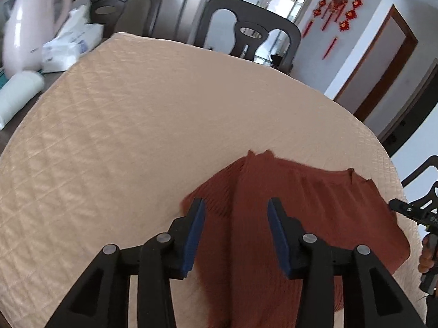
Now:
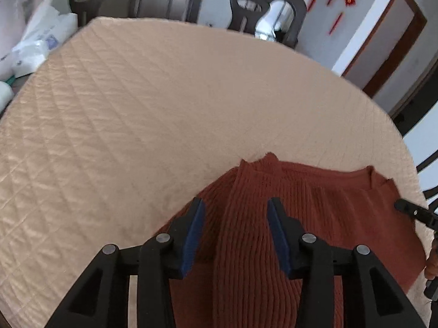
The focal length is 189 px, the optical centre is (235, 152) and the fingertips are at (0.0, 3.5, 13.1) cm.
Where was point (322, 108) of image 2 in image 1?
[310, 121]
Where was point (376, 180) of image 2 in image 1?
[356, 180]
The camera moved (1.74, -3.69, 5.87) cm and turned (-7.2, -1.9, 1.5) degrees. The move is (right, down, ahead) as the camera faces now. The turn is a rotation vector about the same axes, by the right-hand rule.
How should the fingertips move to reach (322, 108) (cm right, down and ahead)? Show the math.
Same point in image 1: (310, 121)
Lens distortion: too large to triangulate
Estimated depth ≈ 29.8 cm
Right of the camera ≈ 15.2 cm
Down from the camera ≈ -7.7 cm
Offset = (right, down, depth) − fingertips = (15.2, -7.7, 29.8) − (0.0, 3.5, 13.1) = (15.2, -11.2, 16.7) cm
Between the fingers? no
